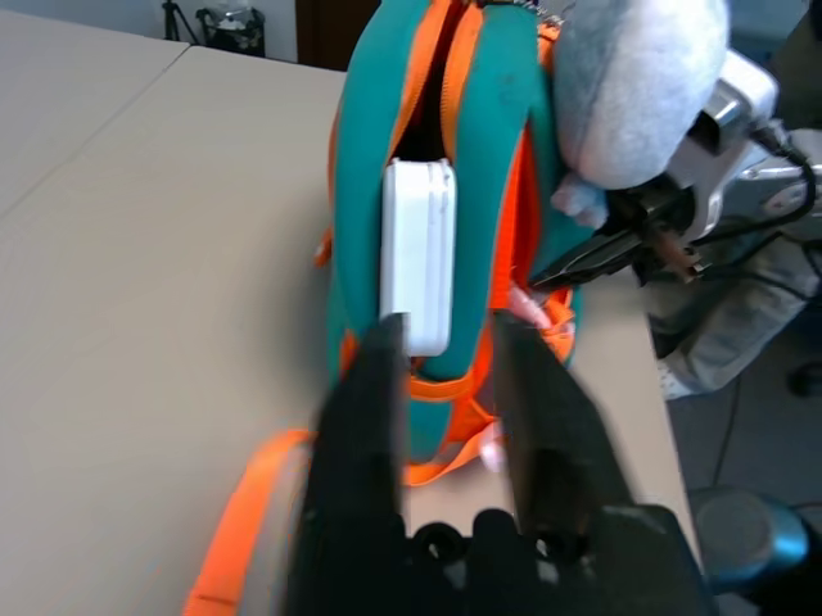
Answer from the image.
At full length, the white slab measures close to 8.6 centimetres.
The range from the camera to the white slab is 21.8 centimetres.
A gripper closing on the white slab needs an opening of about 3.2 centimetres.
